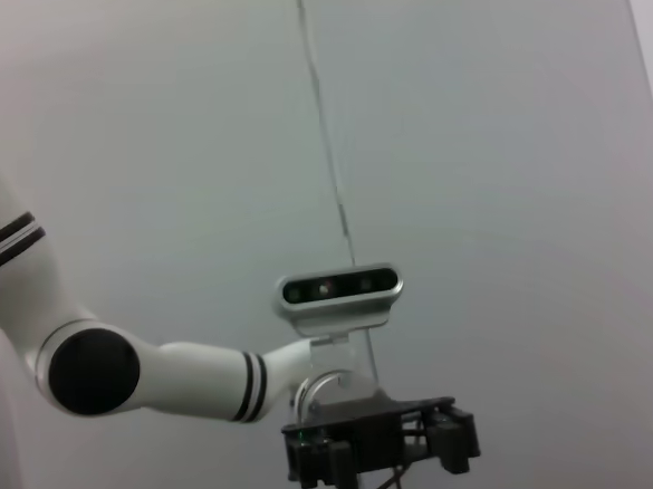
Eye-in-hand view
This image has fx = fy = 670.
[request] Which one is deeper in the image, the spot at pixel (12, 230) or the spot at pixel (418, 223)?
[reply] The spot at pixel (418, 223).
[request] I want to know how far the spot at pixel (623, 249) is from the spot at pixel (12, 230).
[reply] Roughly 65.7 cm.
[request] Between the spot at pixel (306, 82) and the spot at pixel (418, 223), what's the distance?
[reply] Roughly 20.9 cm.
